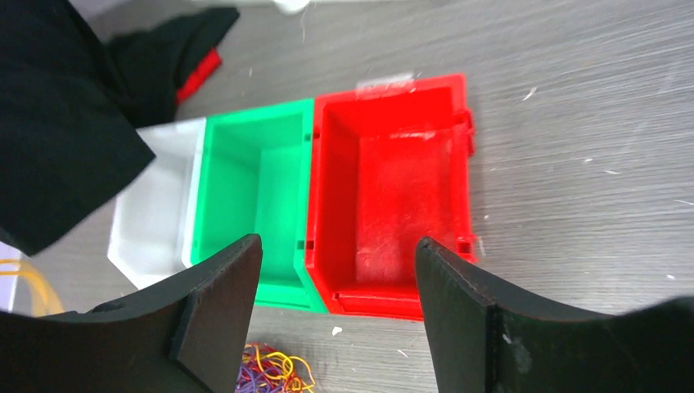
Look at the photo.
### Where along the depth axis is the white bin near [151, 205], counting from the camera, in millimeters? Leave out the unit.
411

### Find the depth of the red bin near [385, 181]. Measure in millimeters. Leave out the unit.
339

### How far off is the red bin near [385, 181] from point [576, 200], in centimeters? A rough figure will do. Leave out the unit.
16

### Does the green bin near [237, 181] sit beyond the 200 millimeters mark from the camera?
yep

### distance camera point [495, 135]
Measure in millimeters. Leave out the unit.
307

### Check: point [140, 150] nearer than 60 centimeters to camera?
yep

